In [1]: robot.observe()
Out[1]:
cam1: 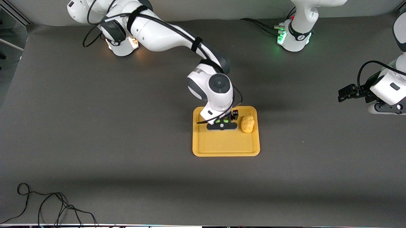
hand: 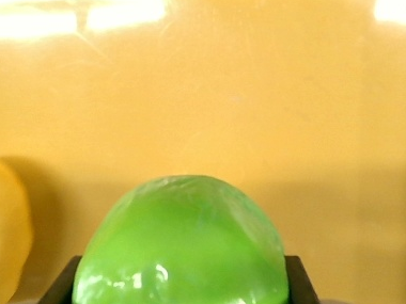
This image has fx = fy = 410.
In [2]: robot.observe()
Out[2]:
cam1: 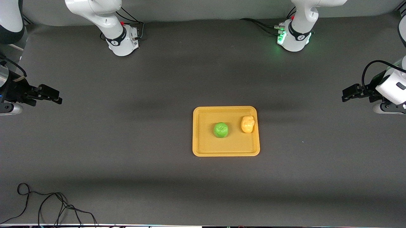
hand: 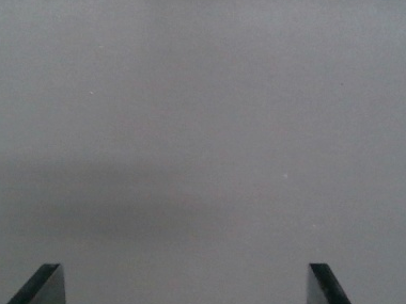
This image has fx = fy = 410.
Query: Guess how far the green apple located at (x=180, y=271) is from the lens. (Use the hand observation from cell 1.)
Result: 126 millimetres
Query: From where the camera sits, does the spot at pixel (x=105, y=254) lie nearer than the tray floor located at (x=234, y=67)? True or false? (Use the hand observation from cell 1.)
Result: true
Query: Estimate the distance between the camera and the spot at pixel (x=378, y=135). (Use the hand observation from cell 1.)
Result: 235 millimetres
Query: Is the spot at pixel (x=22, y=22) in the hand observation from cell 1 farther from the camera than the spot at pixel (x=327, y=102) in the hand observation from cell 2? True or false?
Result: false
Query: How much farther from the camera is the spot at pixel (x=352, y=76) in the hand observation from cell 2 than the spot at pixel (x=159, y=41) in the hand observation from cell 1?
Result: 311 millimetres
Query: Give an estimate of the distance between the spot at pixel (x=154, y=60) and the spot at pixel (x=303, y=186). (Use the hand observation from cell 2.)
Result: 271 millimetres
